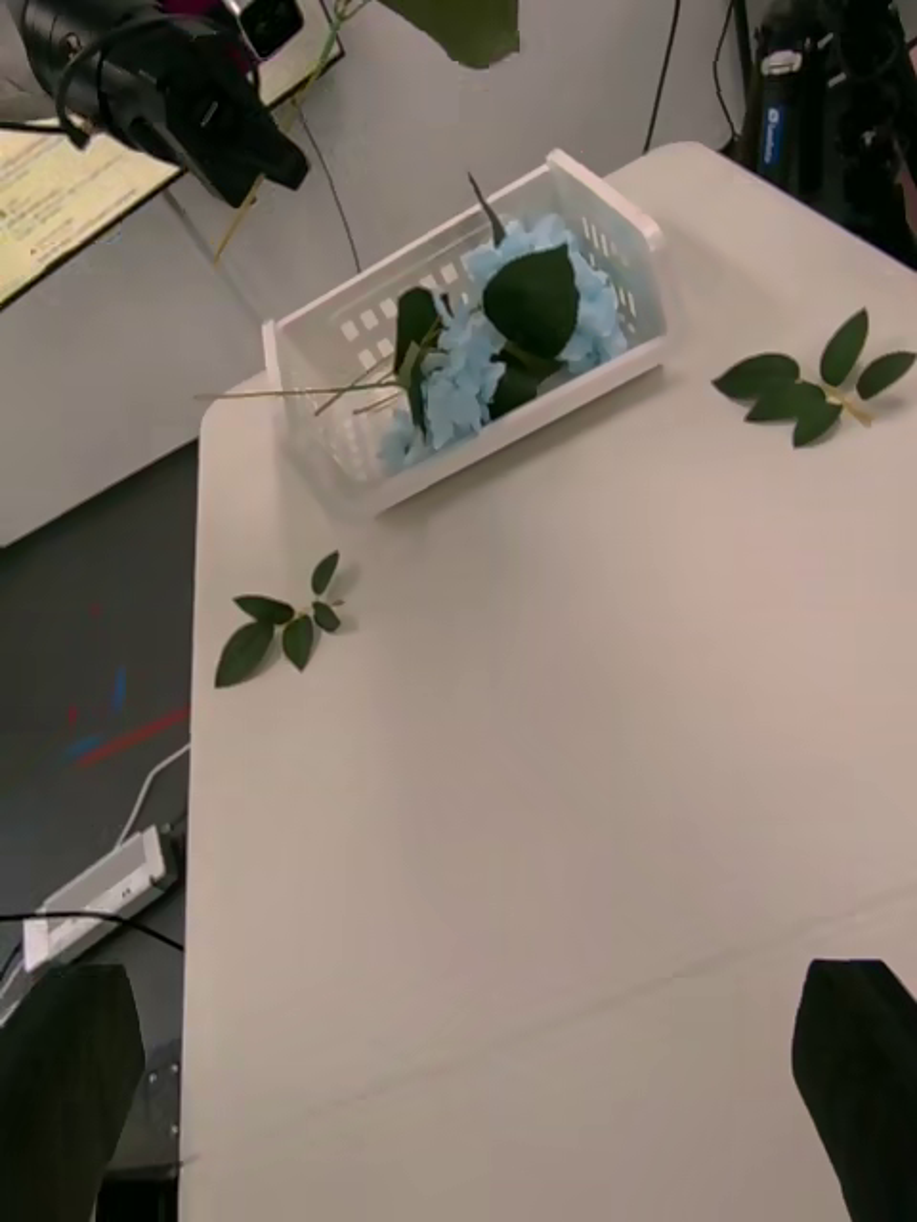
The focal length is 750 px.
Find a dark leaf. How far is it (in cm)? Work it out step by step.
Location: (243, 652)
Edge pixels: (226, 687), (258, 624)
Apparent size = sqrt((258 - 226)^2 + (687 - 624)^2) = 71 px
Real size: about 6.4 cm
Depth = focal length * real size / apparent size = 750 * 6.4 / 71 = 67.6 cm
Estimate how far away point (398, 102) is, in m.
2.166
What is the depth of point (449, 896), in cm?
47.5
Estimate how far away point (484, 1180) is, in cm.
37.6
